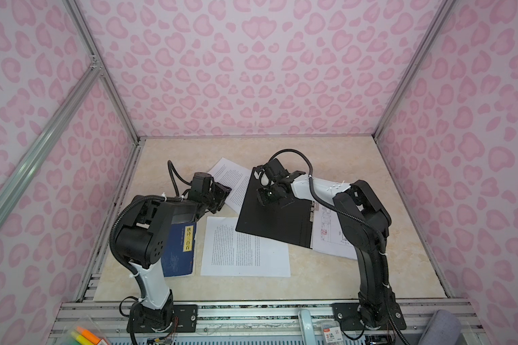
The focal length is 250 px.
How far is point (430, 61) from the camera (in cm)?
91.6
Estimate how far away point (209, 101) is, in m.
1.116
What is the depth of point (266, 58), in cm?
97.5
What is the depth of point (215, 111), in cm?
116.0
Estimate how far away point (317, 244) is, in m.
0.883
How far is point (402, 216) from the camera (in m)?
0.971
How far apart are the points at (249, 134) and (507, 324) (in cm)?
105.3
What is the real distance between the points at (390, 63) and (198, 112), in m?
0.814
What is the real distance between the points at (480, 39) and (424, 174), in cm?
46.9
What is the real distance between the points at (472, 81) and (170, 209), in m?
0.935
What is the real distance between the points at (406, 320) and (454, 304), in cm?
18.4
